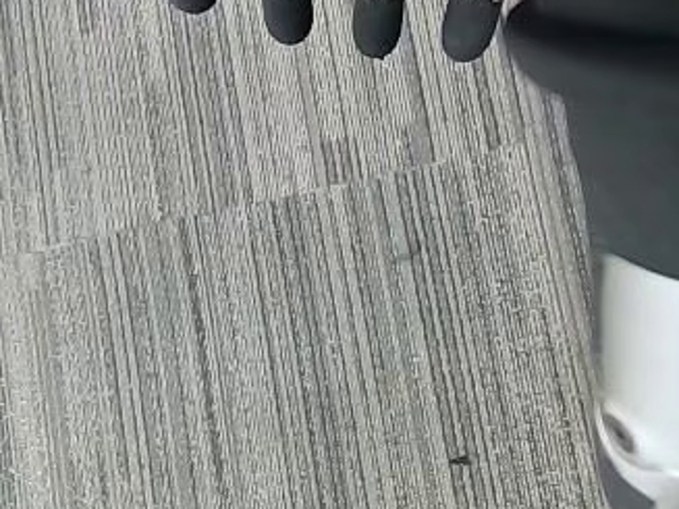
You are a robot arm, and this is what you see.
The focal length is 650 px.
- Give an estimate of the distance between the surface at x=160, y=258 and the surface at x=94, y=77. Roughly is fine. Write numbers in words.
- twenty-one centimetres
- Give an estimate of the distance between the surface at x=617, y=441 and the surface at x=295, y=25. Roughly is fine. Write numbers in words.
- fifteen centimetres
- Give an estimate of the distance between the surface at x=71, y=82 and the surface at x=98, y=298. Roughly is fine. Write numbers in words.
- twenty-three centimetres
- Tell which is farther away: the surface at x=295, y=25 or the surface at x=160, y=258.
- the surface at x=160, y=258
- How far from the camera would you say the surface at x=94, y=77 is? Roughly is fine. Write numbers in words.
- sixty-six centimetres
